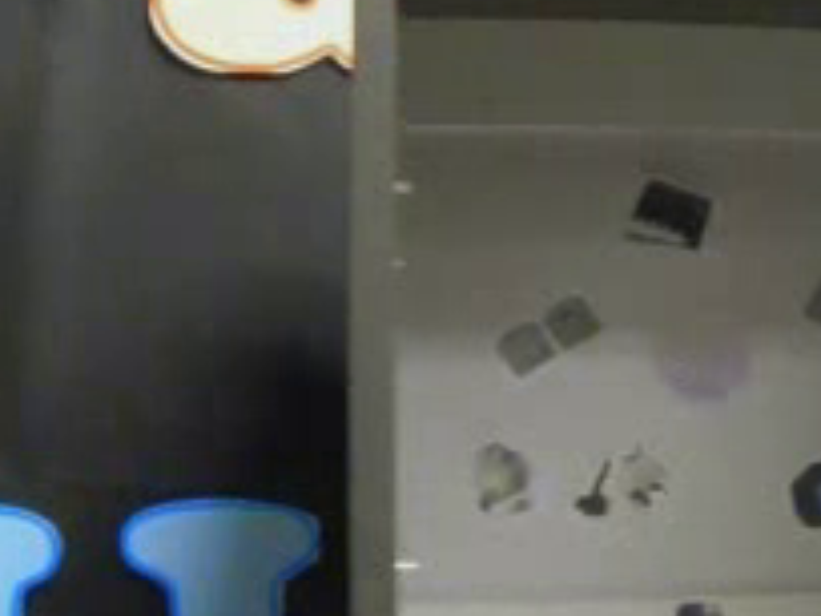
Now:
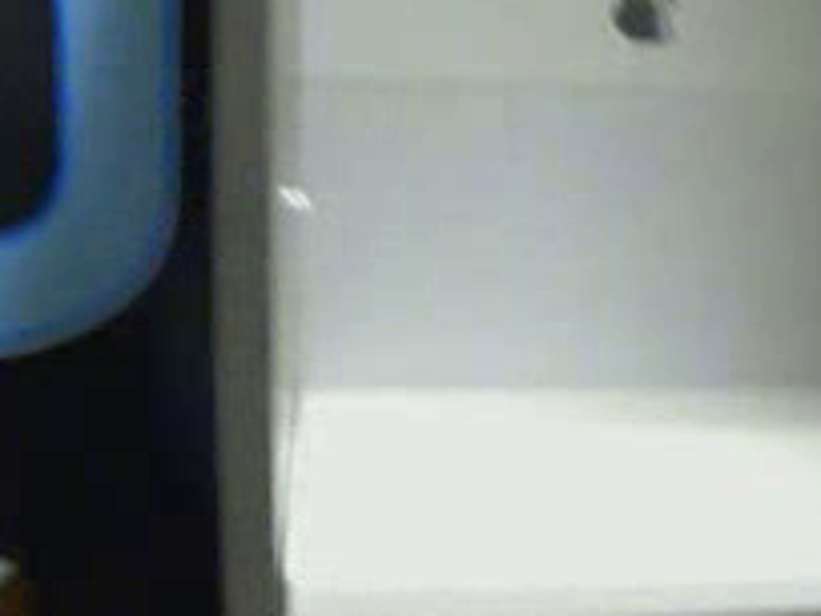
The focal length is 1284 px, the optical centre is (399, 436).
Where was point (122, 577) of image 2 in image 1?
out of view
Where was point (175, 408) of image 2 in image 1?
out of view
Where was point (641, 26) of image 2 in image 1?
out of view
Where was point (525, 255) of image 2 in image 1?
out of view
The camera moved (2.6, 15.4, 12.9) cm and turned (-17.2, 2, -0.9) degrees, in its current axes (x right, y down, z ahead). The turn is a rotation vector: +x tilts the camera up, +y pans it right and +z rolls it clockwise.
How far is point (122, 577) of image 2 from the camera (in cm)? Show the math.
Same point in image 1: out of view, so can't triangulate
Estimated depth ≈ 78.1 cm
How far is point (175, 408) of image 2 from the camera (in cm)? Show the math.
Same point in image 1: out of view, so can't triangulate
Estimated depth ≈ 75.9 cm
